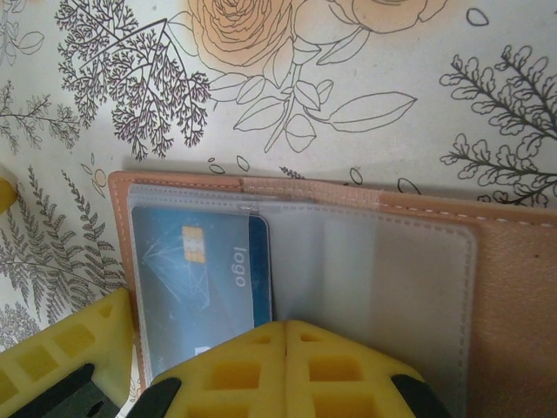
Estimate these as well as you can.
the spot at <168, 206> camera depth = 0.107 m.
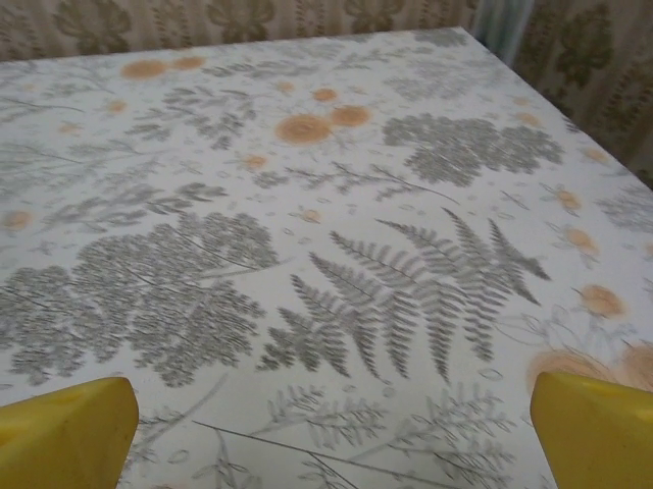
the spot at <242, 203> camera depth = 0.246 m.
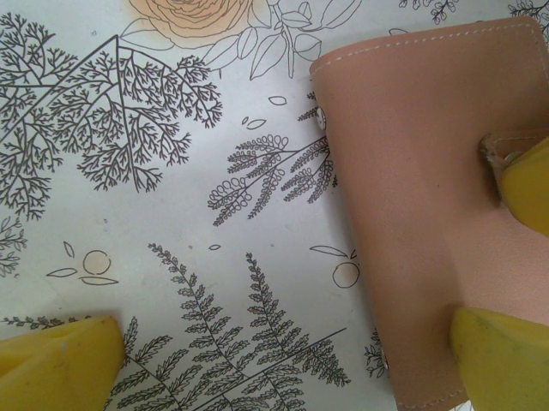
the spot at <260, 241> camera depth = 0.101 m.
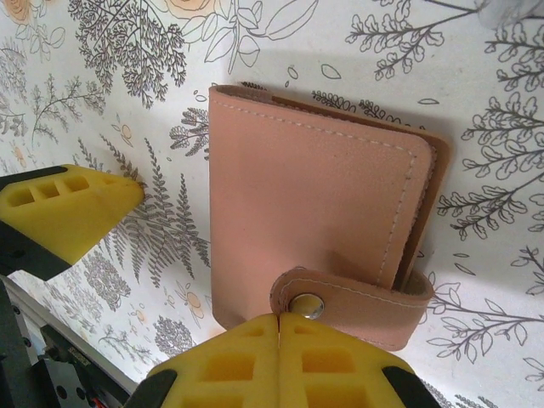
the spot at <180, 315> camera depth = 0.209 m.
